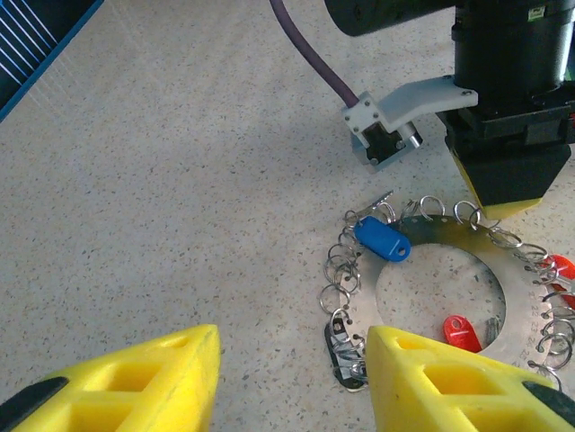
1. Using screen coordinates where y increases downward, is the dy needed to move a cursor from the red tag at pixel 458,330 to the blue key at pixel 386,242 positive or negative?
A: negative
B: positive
A
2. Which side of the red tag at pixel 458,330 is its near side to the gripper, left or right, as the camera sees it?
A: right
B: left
B
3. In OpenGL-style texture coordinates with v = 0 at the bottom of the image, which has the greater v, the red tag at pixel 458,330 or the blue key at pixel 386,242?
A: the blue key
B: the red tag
A
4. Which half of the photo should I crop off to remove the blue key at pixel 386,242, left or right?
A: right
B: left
A
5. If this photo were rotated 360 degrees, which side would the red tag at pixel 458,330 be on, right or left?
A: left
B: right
B
